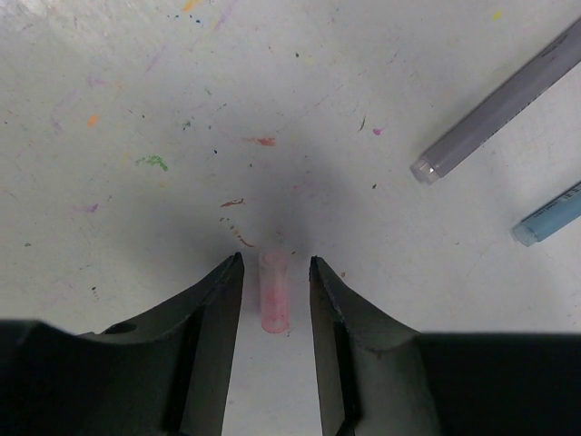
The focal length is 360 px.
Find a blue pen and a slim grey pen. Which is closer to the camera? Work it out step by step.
Blue pen: pixel (564, 209), depth ~ 15.9 cm
Slim grey pen: pixel (556, 61), depth ~ 12.3 cm
Compare the depths: 12.3 < 15.9
Closer: slim grey pen
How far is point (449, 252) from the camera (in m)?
0.170
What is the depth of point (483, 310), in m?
0.196
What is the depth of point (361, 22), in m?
0.113
